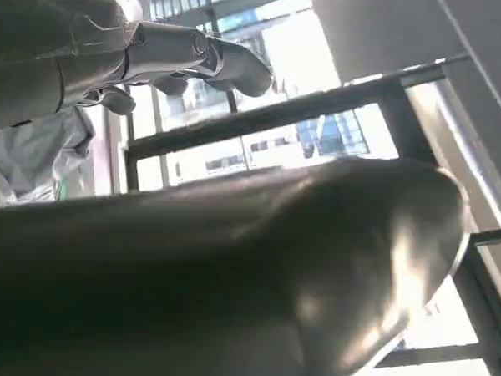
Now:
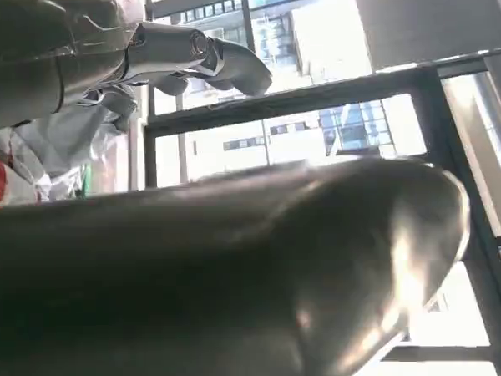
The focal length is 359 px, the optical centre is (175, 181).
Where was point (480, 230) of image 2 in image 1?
hidden
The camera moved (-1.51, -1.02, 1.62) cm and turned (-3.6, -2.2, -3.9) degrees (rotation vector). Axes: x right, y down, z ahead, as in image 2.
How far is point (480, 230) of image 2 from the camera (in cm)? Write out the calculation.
Match in image 1: hidden, so can't triangulate
Estimated depth ~ 163.3 cm
